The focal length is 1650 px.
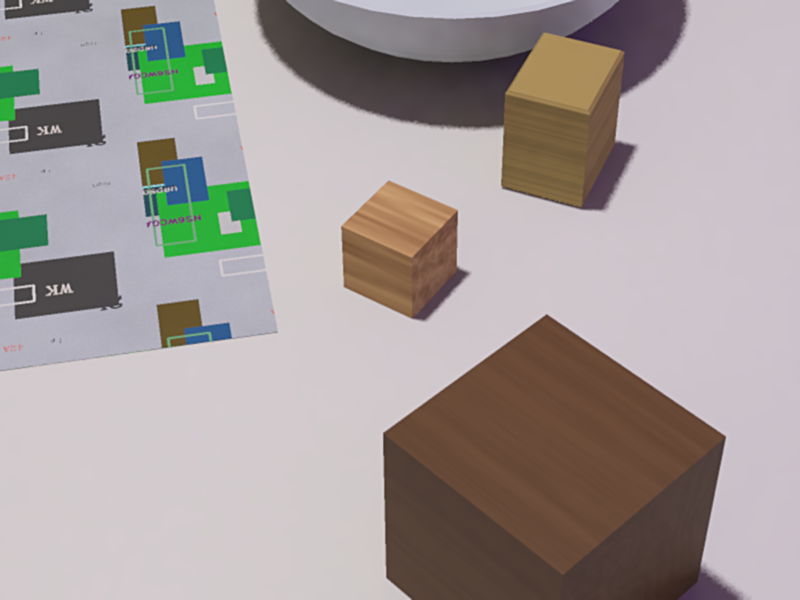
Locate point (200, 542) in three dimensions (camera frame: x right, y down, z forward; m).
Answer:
(-0.053, 0.065, 0.442)

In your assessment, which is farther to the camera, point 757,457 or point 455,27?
point 455,27

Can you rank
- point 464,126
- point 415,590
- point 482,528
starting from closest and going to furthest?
point 482,528, point 415,590, point 464,126

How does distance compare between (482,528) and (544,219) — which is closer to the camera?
(482,528)

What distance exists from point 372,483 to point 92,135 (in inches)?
7.16

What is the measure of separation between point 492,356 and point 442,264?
3.87 inches

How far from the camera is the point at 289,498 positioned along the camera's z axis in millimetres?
452

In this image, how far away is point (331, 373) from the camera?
486 millimetres

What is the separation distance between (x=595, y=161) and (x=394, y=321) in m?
0.091

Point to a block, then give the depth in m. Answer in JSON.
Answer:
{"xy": [561, 119], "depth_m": 0.515}

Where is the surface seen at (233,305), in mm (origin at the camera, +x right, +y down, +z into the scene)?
(-51, 2, 506)

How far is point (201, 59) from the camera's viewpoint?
59.7cm

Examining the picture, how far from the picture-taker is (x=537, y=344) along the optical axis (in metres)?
0.413

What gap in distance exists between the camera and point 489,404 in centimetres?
39.9

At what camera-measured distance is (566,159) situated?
52.5 centimetres

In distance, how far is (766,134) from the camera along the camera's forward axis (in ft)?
1.850

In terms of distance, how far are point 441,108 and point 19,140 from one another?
5.72 inches

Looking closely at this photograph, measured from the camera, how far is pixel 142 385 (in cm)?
48.3
